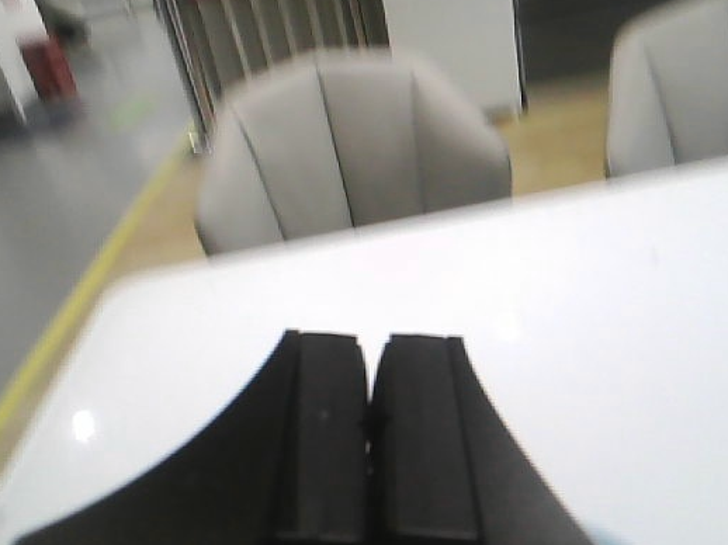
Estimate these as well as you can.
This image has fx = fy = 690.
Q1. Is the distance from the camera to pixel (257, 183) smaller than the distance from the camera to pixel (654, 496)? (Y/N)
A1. N

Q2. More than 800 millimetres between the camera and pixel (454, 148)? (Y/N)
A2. Y

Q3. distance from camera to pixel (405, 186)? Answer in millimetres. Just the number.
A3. 1117

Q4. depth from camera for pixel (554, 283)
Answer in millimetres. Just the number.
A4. 711

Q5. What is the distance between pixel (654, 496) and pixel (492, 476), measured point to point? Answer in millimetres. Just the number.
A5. 444

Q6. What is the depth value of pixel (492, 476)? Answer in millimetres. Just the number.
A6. 82

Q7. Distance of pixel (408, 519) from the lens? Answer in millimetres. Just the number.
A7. 75

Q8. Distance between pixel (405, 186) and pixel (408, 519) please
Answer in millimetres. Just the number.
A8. 1057

